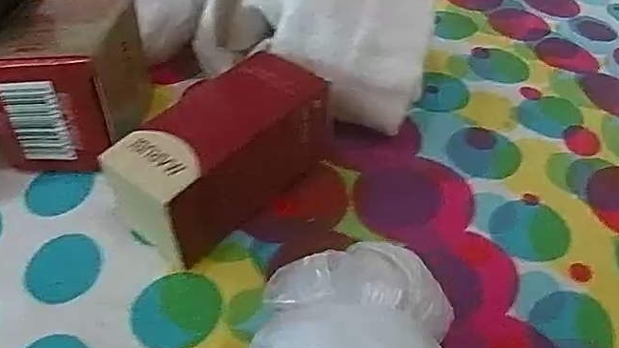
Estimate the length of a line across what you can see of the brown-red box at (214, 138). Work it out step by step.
Real span ≈ 3.9 cm
Opposite edges: (183, 96), (265, 205)
Span in the image = √((265 − 183)² + (205 − 96)²) = 136 px
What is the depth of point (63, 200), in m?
0.169
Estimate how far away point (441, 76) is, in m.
0.213
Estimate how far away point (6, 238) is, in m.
0.159
